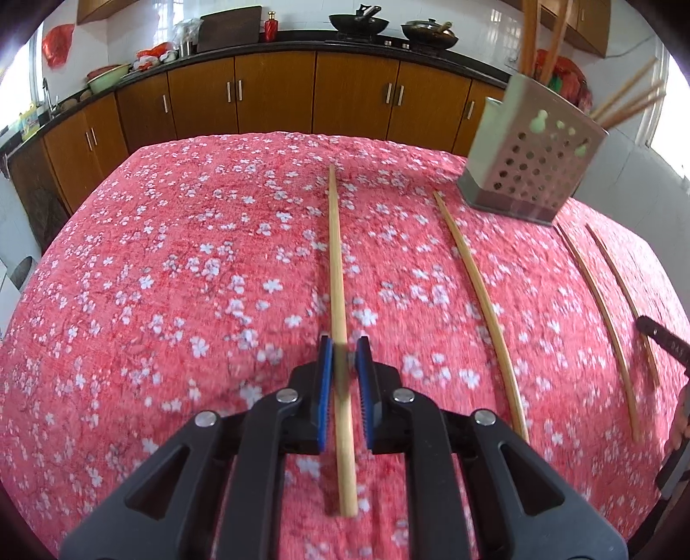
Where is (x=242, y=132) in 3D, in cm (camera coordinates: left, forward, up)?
(51.1, 111.4, 75.4)

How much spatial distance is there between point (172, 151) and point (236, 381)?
12.27 inches

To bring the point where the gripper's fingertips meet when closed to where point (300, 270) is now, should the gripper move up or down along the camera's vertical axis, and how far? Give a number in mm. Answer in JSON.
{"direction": "up", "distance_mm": 41}

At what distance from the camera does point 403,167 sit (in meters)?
0.261

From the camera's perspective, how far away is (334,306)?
0.141 m

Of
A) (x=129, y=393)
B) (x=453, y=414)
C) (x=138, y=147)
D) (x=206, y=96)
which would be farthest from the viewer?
(x=138, y=147)

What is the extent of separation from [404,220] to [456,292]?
0.073m

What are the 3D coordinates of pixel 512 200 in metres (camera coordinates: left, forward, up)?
(-0.169, 0.217, 0.081)

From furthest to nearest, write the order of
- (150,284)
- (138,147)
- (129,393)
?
(138,147)
(150,284)
(129,393)

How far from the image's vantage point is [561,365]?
5.10 inches

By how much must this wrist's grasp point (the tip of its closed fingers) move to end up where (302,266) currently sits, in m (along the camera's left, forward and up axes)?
(0.025, 0.030, 0.044)

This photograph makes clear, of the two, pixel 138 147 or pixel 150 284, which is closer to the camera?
pixel 150 284

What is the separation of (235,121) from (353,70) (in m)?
0.619

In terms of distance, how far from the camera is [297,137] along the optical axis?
0.287 metres

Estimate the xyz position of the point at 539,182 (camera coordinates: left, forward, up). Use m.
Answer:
(-0.193, 0.195, 0.098)

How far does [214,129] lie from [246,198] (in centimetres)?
126.6

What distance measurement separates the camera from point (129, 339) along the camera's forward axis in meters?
0.114

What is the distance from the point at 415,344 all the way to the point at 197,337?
0.380ft

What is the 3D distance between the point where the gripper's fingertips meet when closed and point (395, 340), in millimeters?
28

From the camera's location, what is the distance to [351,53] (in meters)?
0.837

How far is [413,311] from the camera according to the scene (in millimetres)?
148

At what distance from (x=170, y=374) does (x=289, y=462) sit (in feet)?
0.239

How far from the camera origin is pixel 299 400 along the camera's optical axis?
7.6 cm

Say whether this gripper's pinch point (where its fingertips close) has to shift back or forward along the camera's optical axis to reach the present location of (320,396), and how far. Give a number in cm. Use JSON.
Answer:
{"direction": "back", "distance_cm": 5.0}

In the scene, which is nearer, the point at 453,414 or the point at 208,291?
the point at 453,414

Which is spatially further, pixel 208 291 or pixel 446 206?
pixel 446 206

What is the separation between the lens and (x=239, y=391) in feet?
0.359
